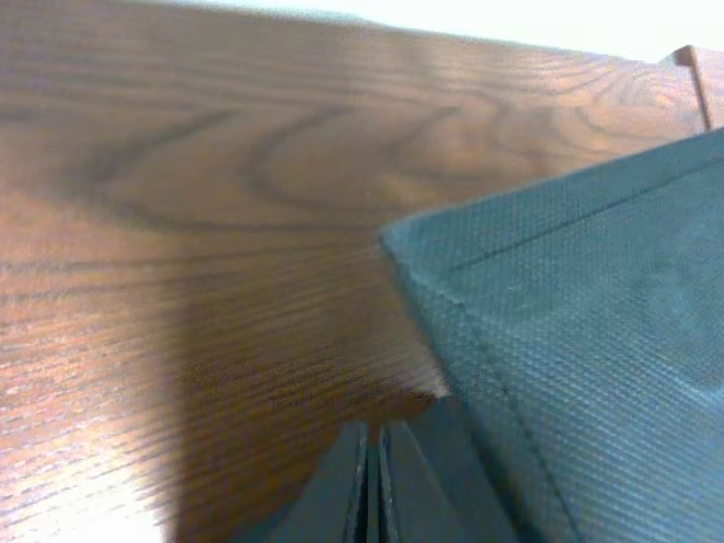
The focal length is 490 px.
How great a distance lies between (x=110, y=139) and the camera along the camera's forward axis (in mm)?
257

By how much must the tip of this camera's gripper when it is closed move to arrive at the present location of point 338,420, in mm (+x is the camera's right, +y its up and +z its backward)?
(-16, -60, -216)

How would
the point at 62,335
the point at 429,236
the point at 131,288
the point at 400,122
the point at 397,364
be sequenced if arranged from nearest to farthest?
the point at 429,236 → the point at 62,335 → the point at 131,288 → the point at 397,364 → the point at 400,122

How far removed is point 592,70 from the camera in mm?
575

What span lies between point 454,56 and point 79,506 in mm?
418

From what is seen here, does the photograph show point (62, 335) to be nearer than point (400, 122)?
Yes

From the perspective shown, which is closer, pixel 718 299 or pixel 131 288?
pixel 718 299

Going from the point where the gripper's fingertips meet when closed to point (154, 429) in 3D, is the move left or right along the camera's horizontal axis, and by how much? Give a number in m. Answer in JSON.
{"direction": "left", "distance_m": 0.106}

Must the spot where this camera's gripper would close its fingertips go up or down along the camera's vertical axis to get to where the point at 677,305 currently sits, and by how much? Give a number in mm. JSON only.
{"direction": "up", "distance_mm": 20}

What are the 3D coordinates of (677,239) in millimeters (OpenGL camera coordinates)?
(137, 14, -208)

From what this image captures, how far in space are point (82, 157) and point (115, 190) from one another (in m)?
0.02

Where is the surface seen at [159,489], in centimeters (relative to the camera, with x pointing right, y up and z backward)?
(-10.2, -10.9, -24.6)

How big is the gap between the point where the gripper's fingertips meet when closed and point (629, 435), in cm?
10.7

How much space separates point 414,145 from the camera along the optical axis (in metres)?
0.39

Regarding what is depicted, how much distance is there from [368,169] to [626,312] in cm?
21.8

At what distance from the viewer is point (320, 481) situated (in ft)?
0.22

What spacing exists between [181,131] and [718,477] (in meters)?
0.30

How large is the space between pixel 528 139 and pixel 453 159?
0.384 ft

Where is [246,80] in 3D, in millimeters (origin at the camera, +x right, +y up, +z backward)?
(-72, 120, -308)

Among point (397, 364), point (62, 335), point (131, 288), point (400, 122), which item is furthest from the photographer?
point (400, 122)

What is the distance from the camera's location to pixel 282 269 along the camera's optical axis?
0.996 ft

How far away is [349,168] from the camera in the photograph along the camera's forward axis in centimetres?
34.4

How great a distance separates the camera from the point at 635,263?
0.627ft

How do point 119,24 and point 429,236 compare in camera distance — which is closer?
point 429,236

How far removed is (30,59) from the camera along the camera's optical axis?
24.1 centimetres

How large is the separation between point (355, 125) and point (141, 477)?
0.26m

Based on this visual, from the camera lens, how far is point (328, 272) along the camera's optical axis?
1.058 ft
